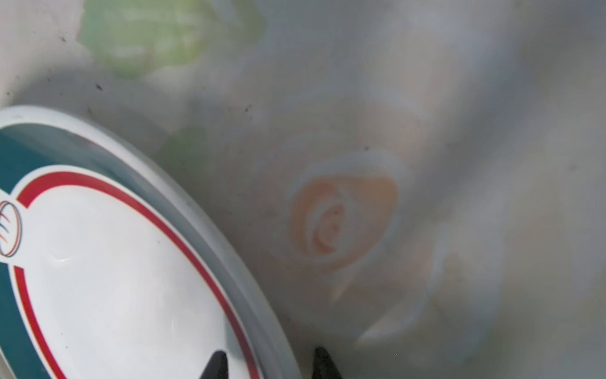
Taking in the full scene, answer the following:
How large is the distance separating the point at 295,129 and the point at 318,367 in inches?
2.43

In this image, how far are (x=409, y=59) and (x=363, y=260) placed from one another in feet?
0.15

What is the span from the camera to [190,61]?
8.1 centimetres

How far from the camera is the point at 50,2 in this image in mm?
89

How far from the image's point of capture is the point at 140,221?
97 millimetres

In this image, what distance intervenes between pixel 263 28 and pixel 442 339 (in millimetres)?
86

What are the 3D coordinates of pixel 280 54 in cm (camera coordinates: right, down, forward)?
(-0.6, -3.1, 7.4)

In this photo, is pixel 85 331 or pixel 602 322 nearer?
pixel 602 322

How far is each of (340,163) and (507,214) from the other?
36mm

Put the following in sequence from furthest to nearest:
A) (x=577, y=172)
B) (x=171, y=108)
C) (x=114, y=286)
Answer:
(x=114, y=286) → (x=171, y=108) → (x=577, y=172)

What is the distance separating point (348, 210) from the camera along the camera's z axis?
8.1cm

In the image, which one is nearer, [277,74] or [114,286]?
[277,74]

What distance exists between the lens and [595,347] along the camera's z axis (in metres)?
0.07

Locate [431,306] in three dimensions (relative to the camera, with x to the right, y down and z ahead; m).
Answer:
(0.032, 0.027, 0.082)

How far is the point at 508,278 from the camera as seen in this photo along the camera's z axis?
7.5 cm

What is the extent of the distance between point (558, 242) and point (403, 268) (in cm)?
3.0

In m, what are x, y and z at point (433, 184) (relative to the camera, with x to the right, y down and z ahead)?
(0.029, -0.001, 0.073)

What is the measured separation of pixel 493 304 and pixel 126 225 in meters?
0.11

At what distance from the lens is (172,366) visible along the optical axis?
0.377ft

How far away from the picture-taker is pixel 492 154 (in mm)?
68

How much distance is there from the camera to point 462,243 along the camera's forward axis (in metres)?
0.07

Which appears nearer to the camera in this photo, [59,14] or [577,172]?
[577,172]

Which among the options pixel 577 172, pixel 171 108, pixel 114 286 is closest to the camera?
pixel 577 172
